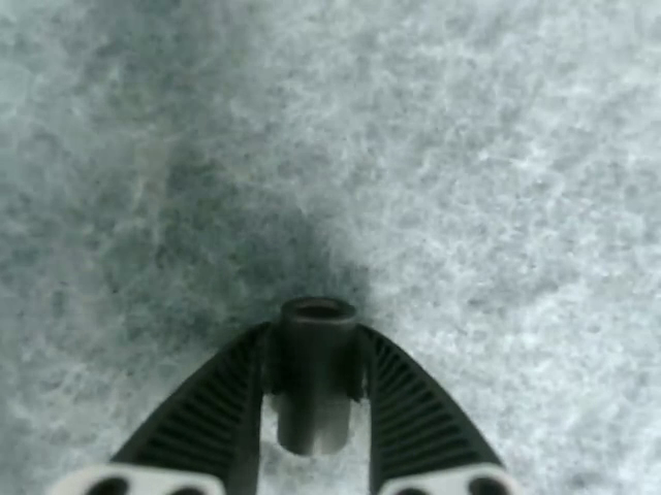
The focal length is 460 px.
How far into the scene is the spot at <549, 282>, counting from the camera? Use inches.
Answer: 5.0 in
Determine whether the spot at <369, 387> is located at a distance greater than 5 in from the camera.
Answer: No
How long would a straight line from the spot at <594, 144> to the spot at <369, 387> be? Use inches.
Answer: 3.5 in
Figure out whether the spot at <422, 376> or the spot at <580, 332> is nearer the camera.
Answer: The spot at <422, 376>
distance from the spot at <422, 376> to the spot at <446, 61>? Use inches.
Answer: 3.2 in
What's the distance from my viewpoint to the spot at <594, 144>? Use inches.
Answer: 5.0 in
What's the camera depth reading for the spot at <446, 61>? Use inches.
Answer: 4.8 in
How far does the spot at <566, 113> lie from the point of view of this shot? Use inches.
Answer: 4.9 in
